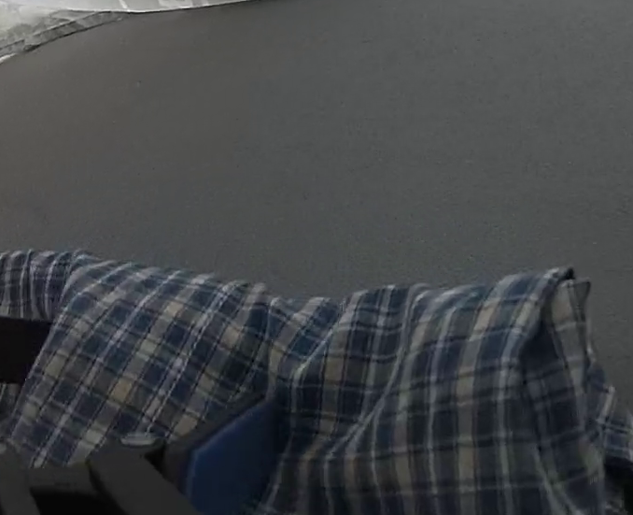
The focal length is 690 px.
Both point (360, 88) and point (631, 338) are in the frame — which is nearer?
point (631, 338)

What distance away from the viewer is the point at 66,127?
1.350ft

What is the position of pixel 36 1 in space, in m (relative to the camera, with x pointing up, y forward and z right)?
(0.206, 0.522, -0.244)

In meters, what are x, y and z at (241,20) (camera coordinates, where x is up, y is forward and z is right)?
(0.132, 0.376, -0.046)

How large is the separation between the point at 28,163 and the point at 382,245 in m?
0.29

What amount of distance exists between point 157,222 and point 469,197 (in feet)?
0.45

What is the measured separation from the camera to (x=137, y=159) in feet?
1.09

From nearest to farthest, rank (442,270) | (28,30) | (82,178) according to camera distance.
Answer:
(442,270), (82,178), (28,30)

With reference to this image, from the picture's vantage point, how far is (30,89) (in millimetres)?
507

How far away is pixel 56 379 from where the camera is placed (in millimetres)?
161

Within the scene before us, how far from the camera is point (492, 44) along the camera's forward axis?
25.1cm

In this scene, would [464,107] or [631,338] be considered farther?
[464,107]

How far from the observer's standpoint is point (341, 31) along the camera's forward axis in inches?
12.31

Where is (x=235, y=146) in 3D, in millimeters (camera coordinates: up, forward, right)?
(46, 292, -35)

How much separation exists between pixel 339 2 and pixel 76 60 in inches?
9.81

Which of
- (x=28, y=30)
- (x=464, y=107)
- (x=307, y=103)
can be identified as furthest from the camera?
(x=28, y=30)

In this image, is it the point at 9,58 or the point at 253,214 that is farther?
the point at 9,58

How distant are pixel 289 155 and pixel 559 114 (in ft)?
0.34

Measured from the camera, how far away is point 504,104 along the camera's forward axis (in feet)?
0.74

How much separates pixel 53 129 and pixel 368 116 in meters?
0.25

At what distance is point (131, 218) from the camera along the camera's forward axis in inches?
11.82

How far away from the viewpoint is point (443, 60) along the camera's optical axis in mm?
258

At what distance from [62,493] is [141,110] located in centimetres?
30.8
